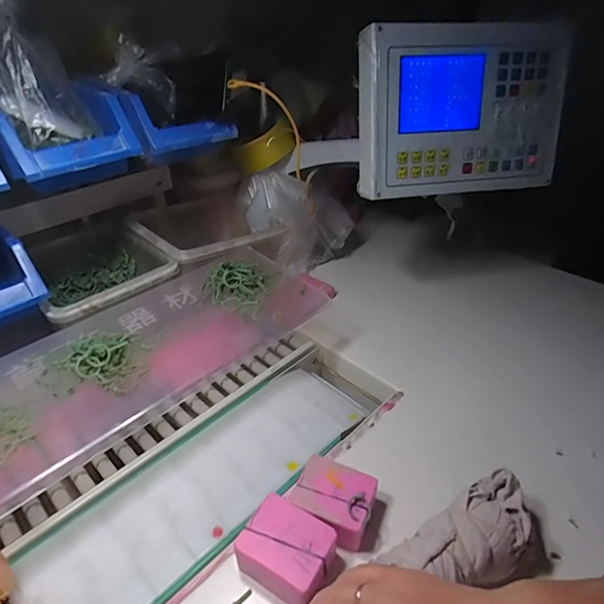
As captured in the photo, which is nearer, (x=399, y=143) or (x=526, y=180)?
(x=399, y=143)

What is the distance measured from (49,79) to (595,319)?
0.817 metres

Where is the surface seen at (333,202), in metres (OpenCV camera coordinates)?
(0.054, -0.171, 0.750)

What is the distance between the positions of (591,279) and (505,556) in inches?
22.76

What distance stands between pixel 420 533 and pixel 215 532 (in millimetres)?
179

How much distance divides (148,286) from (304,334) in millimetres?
226

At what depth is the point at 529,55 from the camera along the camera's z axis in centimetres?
51.0

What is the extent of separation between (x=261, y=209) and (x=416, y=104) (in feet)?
0.941

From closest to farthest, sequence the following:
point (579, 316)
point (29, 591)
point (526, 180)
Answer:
point (29, 591) < point (526, 180) < point (579, 316)

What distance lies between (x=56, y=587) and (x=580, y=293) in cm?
79.7

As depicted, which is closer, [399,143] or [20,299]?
[20,299]

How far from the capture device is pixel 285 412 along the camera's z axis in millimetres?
501

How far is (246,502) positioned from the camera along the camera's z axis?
0.421 m

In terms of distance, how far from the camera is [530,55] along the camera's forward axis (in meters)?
0.510

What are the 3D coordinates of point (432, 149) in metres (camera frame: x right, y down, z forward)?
(0.156, -0.182, 0.521)

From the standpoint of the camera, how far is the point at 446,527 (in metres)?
0.349

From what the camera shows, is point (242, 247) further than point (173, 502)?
Yes

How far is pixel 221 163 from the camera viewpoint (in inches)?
28.31

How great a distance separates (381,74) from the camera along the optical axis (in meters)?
0.487

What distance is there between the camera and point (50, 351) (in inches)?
17.72

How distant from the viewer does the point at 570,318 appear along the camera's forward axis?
2.328 ft

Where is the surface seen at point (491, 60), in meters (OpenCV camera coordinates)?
(0.220, -0.280, 0.506)

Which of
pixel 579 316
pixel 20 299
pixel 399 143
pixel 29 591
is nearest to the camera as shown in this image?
pixel 29 591
